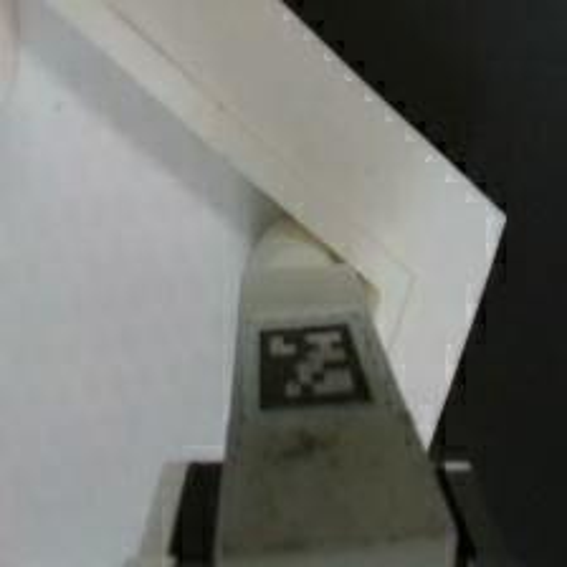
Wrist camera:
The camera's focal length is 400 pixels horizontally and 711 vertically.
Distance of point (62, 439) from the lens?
146 millimetres
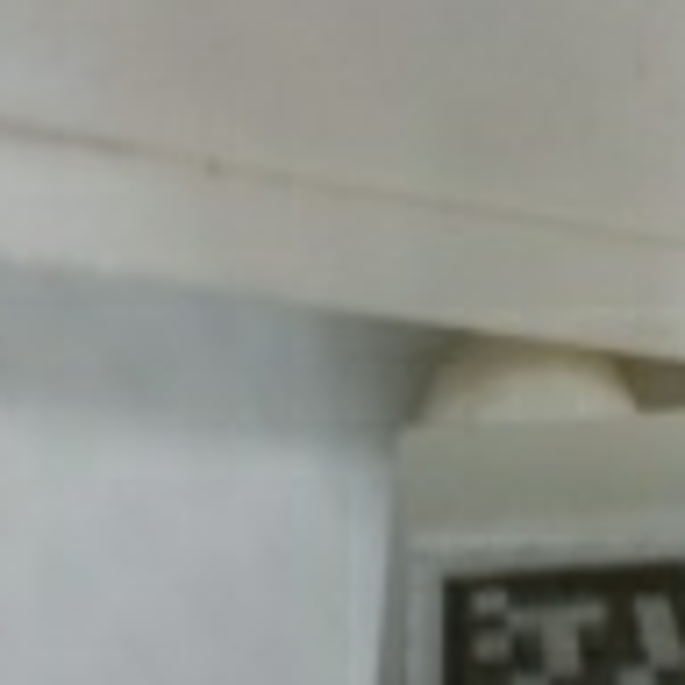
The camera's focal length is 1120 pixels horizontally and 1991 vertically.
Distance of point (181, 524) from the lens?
143 millimetres
